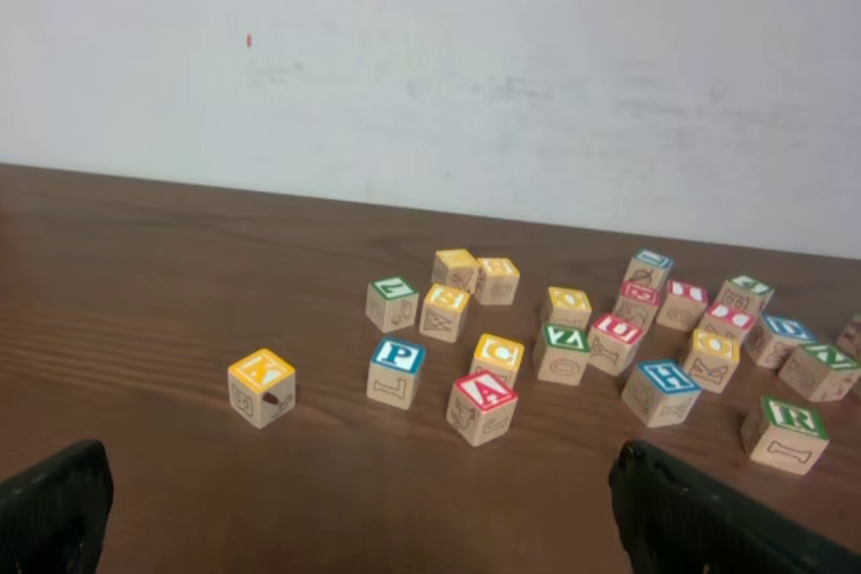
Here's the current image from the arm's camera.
> To tow the blue-faced cube at pixel [397, 357] over to the wooden cube at pixel [260, 375], which way should the robot drag it, left or right?
left
> Using column numbers that increase to the right, is the column of the wooden cube at pixel [260, 375] the smaller number compared with the blue-faced cube at pixel [397, 357]?
yes
